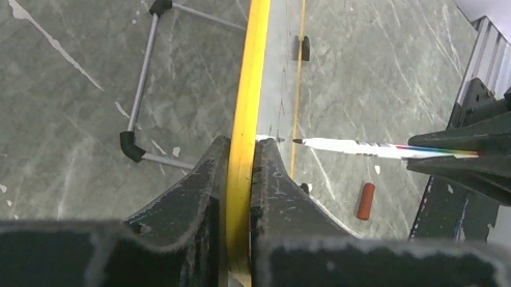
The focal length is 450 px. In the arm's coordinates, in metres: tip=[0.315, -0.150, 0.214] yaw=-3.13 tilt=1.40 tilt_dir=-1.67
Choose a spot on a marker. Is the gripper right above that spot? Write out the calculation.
Marker: pixel (391, 151)
Spot straight below the gripper: (87, 234)
Error right in the picture: about 0.159 m
Error up in the picture: about 0.053 m
Picture right, in the arm's axes = (cos(yaw), sin(yaw)) = (cos(-3.13), sin(-3.13)) = (-1.000, -0.012)
Picture up, in the arm's axes = (-sin(yaw), cos(yaw)) = (0.012, -1.000)
Move = error right * picture right + error up * picture up = 0.159 * (-1.000, -0.012) + 0.053 * (0.012, -1.000) = (-0.158, -0.055) m
New position = tip + move = (0.315, -0.150) + (-0.158, -0.055) = (0.157, -0.205) m
Distance to move = sqrt((-0.158)^2 + (-0.055)^2) = 0.167 m
Lined up (within 0.02 m)? 0.167 >= 0.02, so no
